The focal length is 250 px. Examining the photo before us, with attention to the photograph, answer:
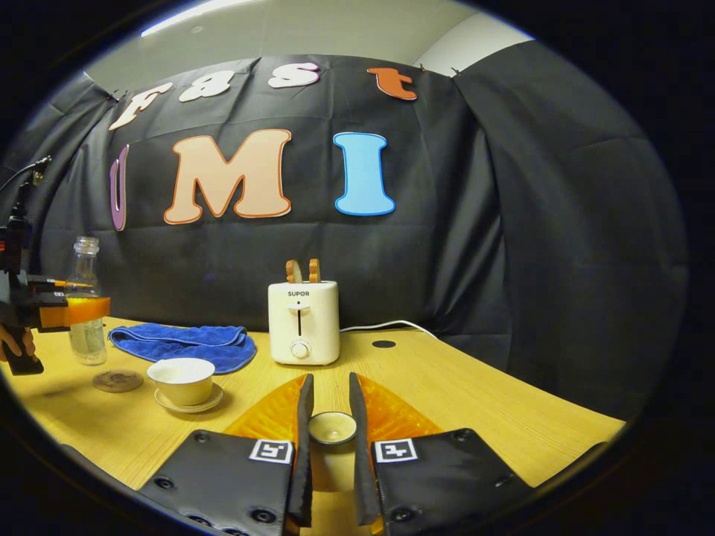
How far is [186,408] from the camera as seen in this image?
18.4 cm

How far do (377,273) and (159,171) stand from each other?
80.0cm

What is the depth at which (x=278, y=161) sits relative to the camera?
61.2 centimetres

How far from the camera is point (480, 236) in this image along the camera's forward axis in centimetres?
66.6

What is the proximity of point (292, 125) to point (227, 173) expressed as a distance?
27.4 centimetres

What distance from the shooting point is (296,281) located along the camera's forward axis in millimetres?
514

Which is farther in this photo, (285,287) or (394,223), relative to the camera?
(394,223)

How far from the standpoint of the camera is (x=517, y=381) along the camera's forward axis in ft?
0.895

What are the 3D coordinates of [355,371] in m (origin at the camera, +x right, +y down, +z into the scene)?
(0.000, 0.212, 0.397)

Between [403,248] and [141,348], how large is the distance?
2.422 feet

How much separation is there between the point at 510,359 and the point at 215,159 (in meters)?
1.118

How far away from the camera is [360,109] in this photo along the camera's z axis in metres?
0.675

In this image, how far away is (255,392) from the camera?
0.287m

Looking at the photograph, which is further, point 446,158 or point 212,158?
point 446,158

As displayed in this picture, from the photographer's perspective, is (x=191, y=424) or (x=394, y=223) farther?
(x=394, y=223)

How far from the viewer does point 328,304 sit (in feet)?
1.389

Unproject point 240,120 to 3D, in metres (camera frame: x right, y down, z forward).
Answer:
(-0.371, -0.567, 0.583)
